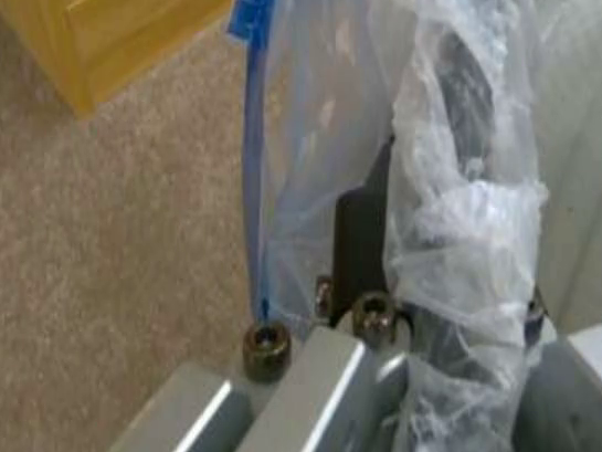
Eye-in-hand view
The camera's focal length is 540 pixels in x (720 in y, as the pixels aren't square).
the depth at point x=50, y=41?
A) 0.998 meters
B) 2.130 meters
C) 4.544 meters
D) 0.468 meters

D)

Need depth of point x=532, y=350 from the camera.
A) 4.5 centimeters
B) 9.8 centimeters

B)

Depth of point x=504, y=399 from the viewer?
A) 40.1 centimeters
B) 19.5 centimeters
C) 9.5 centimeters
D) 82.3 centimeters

C)

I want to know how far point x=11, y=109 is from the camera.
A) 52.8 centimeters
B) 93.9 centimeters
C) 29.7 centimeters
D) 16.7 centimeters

A)

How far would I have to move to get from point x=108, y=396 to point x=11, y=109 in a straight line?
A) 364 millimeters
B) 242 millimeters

B)

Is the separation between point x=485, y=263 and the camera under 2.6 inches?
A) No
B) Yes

A)

